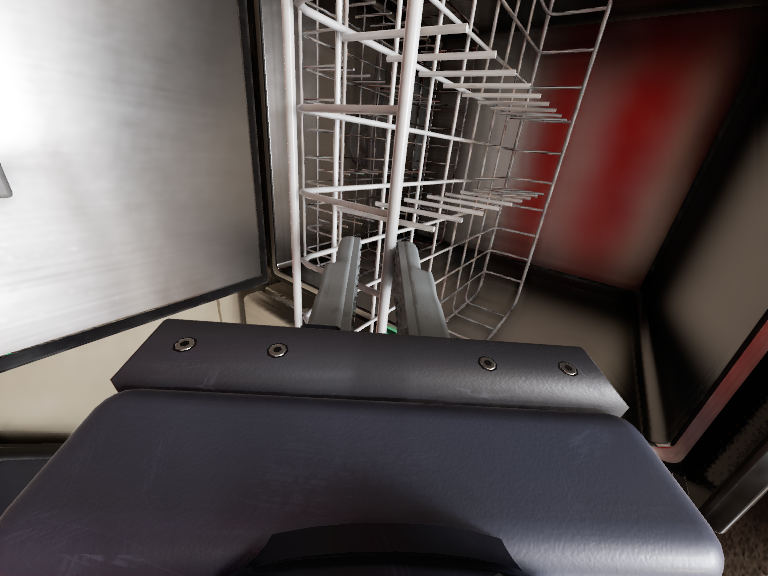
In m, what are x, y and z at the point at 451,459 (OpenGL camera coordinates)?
(0.012, -0.030, -0.053)

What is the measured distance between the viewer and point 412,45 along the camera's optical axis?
117 millimetres

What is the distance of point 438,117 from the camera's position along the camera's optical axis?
86.3 cm

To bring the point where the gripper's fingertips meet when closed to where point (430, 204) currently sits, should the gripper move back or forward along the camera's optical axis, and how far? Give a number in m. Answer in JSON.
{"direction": "forward", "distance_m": 0.113}

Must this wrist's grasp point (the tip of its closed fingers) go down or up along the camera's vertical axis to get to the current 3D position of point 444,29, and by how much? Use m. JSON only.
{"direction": "up", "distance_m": 0.112}

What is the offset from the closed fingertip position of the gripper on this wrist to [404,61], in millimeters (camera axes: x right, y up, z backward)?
(12, 72, 43)

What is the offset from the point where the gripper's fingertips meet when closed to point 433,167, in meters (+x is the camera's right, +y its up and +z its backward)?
(0.154, 0.349, -0.752)

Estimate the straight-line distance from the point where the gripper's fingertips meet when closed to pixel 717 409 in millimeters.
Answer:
374

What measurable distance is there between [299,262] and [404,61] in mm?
129

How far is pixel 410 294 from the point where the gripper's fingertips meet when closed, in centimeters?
5.1

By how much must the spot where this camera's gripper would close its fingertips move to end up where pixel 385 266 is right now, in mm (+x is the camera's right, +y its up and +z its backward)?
(4, -6, 6)

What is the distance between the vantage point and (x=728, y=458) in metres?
0.270

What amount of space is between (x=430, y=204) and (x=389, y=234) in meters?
0.142

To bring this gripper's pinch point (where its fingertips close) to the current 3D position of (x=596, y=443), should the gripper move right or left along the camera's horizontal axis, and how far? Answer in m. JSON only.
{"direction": "right", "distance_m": 0.045}

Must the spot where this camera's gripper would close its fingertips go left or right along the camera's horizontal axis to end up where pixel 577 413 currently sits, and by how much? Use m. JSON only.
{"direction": "right", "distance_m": 0.045}

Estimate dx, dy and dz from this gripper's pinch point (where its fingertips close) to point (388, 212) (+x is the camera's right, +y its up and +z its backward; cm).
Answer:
(0.6, 1.9, 1.7)

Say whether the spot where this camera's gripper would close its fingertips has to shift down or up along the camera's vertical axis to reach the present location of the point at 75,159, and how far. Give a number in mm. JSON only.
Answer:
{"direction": "up", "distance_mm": 132}

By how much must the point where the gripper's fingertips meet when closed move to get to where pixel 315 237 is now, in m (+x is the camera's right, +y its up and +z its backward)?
(-0.162, 0.105, -0.565)

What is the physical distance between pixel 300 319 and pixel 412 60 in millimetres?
170

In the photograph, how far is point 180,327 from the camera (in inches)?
2.86
